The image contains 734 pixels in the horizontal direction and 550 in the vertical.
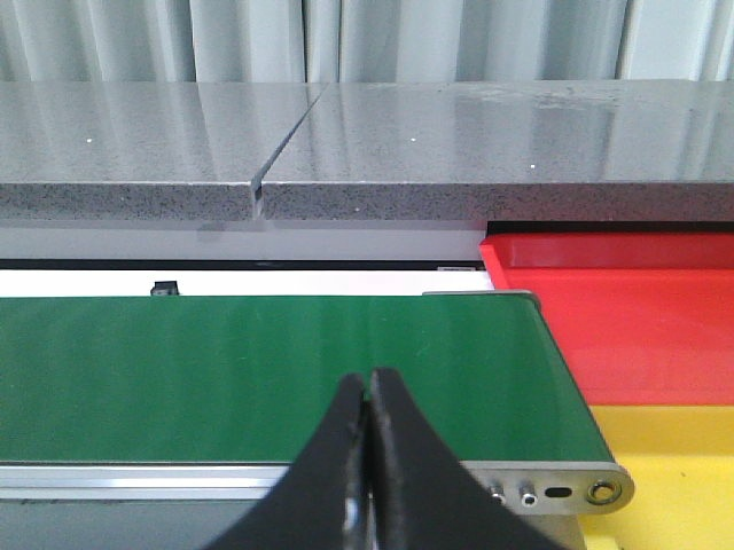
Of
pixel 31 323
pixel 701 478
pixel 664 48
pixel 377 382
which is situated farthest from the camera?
pixel 664 48

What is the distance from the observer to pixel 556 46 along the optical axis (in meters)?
1.088

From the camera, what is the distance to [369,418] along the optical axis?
0.304 ft

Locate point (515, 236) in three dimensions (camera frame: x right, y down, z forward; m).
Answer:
(0.147, -0.024, 0.547)

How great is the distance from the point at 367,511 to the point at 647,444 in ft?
1.040

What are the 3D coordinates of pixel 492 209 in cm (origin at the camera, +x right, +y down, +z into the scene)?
(12.0, -4.9, 52.7)

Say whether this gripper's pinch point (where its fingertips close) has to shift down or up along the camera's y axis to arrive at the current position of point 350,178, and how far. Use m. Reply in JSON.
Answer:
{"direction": "up", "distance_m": 0.111}

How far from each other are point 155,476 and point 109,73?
3.539ft

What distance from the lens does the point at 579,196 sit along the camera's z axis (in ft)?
1.696

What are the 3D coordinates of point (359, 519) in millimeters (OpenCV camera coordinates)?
(0, 30, 67)

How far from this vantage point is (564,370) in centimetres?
30.9

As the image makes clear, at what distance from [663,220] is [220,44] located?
0.884 m

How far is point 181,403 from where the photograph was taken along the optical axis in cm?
28.9

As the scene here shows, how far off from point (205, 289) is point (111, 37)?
80.3 cm

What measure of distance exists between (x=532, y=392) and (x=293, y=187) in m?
0.312

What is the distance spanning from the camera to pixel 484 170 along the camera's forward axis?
0.551m

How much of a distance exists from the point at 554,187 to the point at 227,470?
1.265 feet

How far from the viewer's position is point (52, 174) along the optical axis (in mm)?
556

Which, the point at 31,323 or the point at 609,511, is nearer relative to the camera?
the point at 609,511

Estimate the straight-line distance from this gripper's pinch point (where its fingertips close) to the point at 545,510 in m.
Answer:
0.174

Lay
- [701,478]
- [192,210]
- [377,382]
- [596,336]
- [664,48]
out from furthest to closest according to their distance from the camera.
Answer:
1. [664,48]
2. [192,210]
3. [596,336]
4. [701,478]
5. [377,382]

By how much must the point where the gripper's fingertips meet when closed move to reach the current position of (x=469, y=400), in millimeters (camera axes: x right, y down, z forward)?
(51, 39, 171)

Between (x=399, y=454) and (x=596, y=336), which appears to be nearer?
(x=399, y=454)

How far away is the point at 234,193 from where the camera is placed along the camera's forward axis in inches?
20.81

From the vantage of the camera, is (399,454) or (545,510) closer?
(399,454)

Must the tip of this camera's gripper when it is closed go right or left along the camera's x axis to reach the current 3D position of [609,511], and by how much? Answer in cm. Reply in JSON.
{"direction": "right", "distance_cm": 10.5}

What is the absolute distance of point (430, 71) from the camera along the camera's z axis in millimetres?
1111
